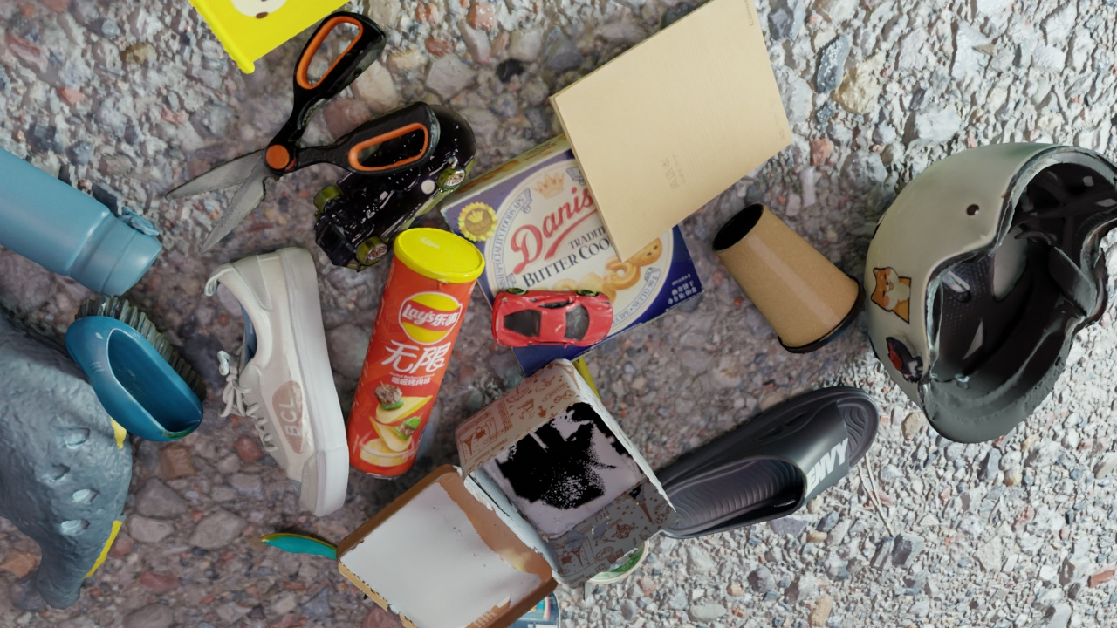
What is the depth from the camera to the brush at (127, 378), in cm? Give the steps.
Edges: (80, 307), (190, 433)
Physical span across the view ≈ 13.2 cm
Span in the image = √((190 - 80)² + (433 - 307)²) = 167 px
Focal length ≈ 800 px
Depth = focal length · physical span / span in the image = 800 · 13.2 / 167 = 63.2 cm
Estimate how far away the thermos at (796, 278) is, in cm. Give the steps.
Edges: (742, 208), (835, 337)
Physical span across the view ≈ 14.6 cm
Span in the image = √((835 - 742)² + (337 - 208)²) = 159 px
Depth = focal length · physical span / span in the image = 800 · 14.6 / 159 = 73.5 cm
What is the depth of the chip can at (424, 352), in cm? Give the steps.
Edges: (446, 230), (360, 471)
Physical span across the view ≈ 21.4 cm
Span in the image = √((446 - 360)² + (471 - 230)²) = 256 px
Depth = focal length · physical span / span in the image = 800 · 21.4 / 256 = 66.9 cm
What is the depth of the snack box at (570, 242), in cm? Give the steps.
Edges: (502, 345), (687, 250)
Physical span across the view ≈ 18.2 cm
Span in the image = √((687 - 502)² + (345 - 250)²) = 208 px
Depth = focal length · physical span / span in the image = 800 · 18.2 / 208 = 70.0 cm
